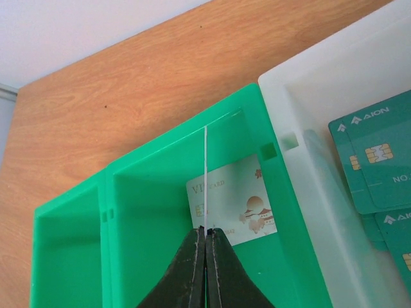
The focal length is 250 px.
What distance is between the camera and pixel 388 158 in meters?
0.13

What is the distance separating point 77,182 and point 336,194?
344 millimetres

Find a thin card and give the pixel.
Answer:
(205, 173)

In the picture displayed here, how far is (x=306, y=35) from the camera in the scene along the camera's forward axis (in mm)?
192

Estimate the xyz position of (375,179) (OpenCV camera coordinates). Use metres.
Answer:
(0.089, 0.014, 0.130)

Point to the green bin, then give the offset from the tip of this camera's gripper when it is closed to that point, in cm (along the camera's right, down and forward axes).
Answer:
[147,211], offset (-4.0, 0.9, 8.4)

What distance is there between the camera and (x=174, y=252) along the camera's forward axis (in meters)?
0.18

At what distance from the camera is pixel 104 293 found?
152mm

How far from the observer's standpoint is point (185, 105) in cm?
25.7

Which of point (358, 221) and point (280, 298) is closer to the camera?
point (358, 221)

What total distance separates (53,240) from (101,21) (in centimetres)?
26.6

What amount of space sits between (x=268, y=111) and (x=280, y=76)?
0.02 metres

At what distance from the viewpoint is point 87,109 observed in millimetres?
383

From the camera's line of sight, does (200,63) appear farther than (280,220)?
Yes

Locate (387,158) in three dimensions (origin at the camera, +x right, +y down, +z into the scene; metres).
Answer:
(0.094, 0.003, 0.128)

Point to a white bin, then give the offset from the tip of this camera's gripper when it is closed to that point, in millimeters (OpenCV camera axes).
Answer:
(308, 96), offset (49, -60, 24)

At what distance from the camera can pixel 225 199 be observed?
0.19m

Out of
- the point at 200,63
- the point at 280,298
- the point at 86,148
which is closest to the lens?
the point at 280,298

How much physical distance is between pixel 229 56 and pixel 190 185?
125mm

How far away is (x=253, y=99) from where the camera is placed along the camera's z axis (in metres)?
0.12
